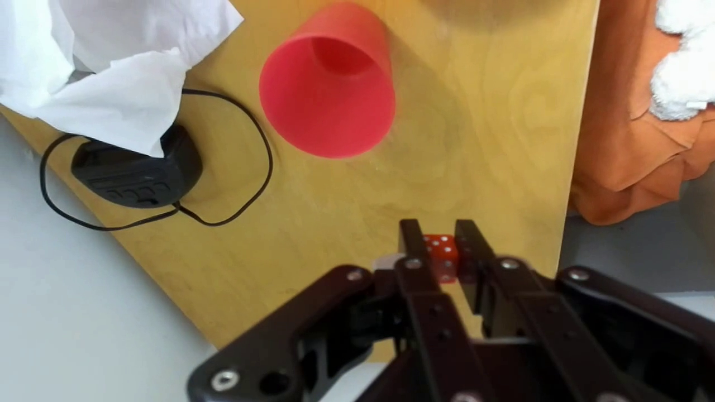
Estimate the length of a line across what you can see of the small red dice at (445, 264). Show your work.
Actual size ~ 2.0 cm
Edges: (438, 234), (450, 282)
Size in pixels = sqrt((450 - 438)**2 + (282 - 234)**2) = 49 px
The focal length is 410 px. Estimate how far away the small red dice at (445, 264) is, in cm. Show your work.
Distance from the camera = focal length * actual size / size in pixels = 410 * 2.0 / 49 = 16.7 cm
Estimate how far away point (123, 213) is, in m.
0.438
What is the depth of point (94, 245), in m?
0.491
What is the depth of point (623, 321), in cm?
10.6
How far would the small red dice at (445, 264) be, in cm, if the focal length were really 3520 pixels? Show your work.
Distance from the camera = focal length * actual size / size in pixels = 3520 * 2.0 / 49 = 143.7 cm
